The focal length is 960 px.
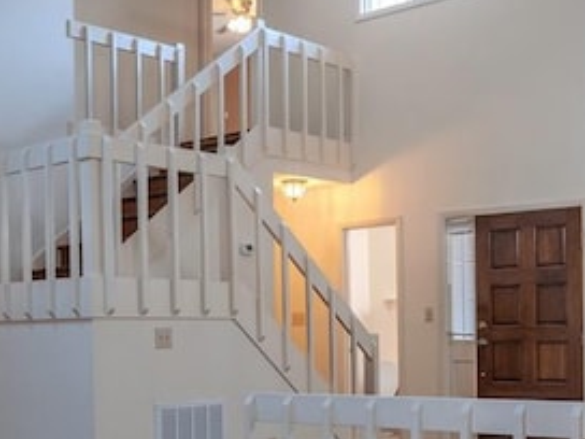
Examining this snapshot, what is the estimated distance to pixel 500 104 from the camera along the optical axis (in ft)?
24.6

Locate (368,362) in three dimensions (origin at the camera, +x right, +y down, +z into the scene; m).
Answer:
(0.53, 1.00, 6.60)

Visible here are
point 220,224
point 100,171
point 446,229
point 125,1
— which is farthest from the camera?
point 125,1

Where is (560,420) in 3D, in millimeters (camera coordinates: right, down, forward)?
(896, 669, 3103)

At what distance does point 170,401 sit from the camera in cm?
519

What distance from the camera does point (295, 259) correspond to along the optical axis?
6115 millimetres

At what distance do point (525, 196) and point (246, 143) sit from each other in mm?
2188

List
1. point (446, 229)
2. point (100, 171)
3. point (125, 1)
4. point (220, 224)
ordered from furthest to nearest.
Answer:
point (125, 1), point (446, 229), point (220, 224), point (100, 171)

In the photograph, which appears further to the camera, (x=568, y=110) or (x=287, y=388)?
(x=568, y=110)

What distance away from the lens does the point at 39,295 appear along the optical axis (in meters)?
5.16

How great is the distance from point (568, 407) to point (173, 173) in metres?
2.81

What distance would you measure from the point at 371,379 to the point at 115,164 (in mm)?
2589

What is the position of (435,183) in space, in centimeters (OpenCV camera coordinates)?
(117, -28, 785)

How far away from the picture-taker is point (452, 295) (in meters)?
7.74

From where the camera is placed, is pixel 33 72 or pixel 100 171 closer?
pixel 100 171

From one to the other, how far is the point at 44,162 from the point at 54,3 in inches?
92.8

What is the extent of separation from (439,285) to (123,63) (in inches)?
150

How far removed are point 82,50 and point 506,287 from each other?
378cm

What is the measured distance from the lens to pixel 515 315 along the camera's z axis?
731 centimetres

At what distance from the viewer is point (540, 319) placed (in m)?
7.17

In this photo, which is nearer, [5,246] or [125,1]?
[5,246]

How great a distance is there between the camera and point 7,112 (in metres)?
6.87

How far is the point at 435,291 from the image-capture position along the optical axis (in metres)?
7.82
